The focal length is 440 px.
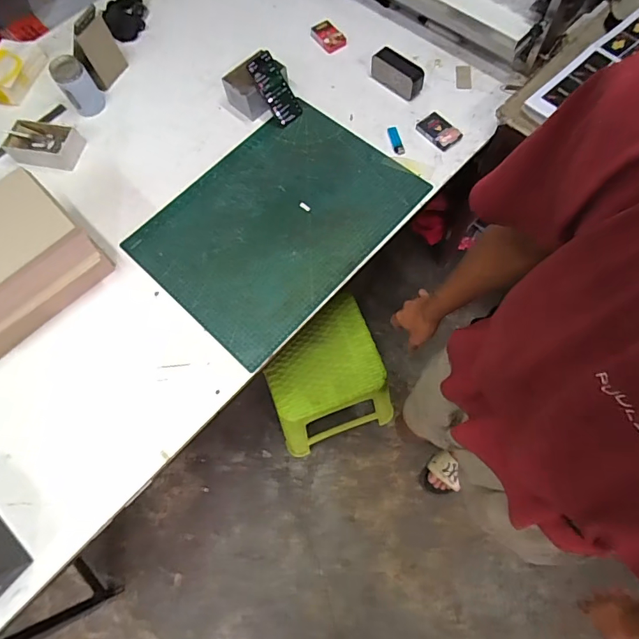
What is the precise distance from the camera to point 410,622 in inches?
54.25

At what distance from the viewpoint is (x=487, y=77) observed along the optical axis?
113.7cm

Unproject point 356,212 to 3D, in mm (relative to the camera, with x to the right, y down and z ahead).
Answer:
(86, -256, 1022)

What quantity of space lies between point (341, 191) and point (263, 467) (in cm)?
98.1

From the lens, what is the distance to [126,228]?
3.589 ft

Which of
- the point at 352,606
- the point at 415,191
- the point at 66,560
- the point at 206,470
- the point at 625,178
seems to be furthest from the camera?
the point at 206,470

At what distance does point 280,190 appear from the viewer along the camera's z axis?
3.477 ft

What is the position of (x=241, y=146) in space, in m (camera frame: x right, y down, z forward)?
(-0.207, -0.461, 1.136)

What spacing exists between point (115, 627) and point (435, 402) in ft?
4.274

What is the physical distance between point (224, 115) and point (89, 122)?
393mm

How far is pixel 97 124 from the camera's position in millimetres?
1232

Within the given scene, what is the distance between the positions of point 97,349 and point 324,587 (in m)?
1.002

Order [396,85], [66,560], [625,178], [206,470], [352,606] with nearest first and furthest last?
[625,178], [66,560], [396,85], [352,606], [206,470]

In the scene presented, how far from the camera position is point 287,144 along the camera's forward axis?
3.692 feet

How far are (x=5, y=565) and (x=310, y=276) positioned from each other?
2.454ft

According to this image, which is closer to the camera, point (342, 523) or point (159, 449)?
point (159, 449)

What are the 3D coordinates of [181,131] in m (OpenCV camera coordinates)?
(-0.385, -0.527, 1.192)

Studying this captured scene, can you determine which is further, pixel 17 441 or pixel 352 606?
pixel 352 606

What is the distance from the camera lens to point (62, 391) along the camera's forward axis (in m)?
0.928

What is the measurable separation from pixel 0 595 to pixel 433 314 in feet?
2.885

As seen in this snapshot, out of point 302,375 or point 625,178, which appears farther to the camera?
point 302,375

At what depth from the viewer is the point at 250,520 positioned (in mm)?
1470

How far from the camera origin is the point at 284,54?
4.064 feet
